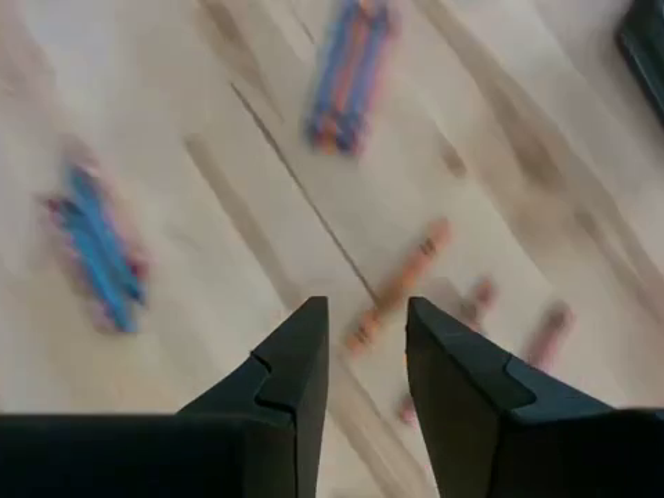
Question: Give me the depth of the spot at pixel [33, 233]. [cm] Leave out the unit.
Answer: 27.4

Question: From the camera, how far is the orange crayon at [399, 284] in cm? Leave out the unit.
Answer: 25.9

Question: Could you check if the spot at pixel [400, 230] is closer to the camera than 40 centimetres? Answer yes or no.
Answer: yes

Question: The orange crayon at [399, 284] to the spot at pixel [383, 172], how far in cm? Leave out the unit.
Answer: 6.6

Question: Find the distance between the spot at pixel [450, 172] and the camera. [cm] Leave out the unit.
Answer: 26.2

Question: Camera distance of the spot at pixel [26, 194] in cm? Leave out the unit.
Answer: 27.5

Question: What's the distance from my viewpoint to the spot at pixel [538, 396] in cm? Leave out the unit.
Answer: 6.3

